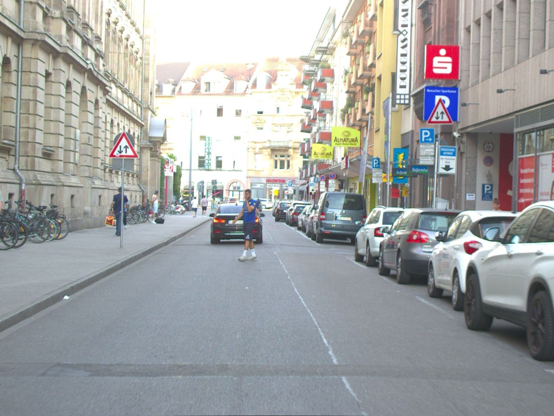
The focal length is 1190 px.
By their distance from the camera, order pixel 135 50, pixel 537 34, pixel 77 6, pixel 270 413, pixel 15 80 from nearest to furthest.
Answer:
pixel 270 413, pixel 537 34, pixel 15 80, pixel 77 6, pixel 135 50

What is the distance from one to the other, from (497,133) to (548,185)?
9.55 meters

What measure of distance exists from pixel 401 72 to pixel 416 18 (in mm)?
4306

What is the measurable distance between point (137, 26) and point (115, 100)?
18.5 meters

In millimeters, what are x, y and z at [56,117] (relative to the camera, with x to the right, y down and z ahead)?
(-7899, -3230, 42498)

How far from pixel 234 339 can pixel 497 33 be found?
27473 millimetres

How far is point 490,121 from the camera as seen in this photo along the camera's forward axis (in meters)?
38.5

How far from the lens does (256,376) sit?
10.4 metres

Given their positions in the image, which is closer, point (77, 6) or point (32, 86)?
point (32, 86)

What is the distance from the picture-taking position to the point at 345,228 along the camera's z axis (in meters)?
44.8

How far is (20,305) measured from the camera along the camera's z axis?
15.8 meters

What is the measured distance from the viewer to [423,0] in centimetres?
5458

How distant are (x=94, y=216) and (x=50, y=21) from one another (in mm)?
11988

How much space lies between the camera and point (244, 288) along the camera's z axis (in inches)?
828

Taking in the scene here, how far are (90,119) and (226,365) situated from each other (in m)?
40.4

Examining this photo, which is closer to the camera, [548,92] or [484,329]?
[484,329]

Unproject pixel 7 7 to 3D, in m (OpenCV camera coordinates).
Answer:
(-8.27, -6.10, 36.27)

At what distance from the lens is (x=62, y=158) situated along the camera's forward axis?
42.9 m

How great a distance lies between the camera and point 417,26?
54955mm

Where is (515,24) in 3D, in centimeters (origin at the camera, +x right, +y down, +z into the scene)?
(708, -542, 3531)

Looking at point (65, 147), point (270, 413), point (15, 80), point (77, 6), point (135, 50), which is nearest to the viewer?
point (270, 413)

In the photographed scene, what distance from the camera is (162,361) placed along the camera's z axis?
11.5m

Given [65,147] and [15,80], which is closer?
[15,80]
